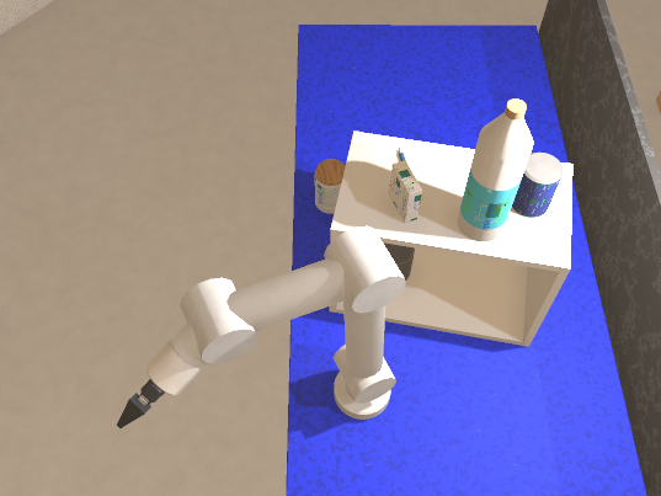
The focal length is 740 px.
the spot at (456, 150)/the bottle located at (495, 174) closer to camera: The bottle located at (495, 174).
distance from the bottle located at (495, 174) to the spot at (472, 224): 0.15 metres.
estimated 3D distance, the jar located at (328, 184) to the can located at (538, 185): 0.54 metres.
farther one between the box located at (405, 191) and the jar located at (328, 184): The jar.
est. distance the spot at (367, 307) to the box located at (405, 191): 0.31 metres.
sensor-to-can located at (538, 185) distance: 1.32 metres.
